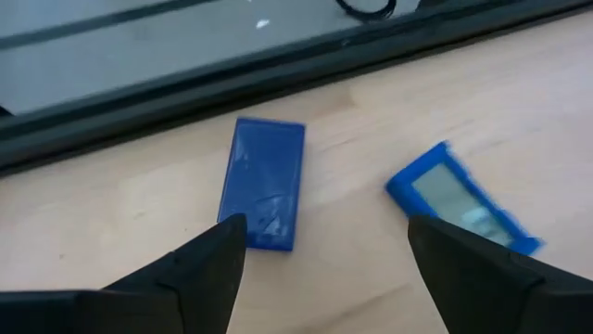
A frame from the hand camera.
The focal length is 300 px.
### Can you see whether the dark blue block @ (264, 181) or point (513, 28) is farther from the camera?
Point (513, 28) is further.

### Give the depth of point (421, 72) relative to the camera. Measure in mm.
I'd estimate 190 mm.

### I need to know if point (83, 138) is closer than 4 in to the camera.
No.

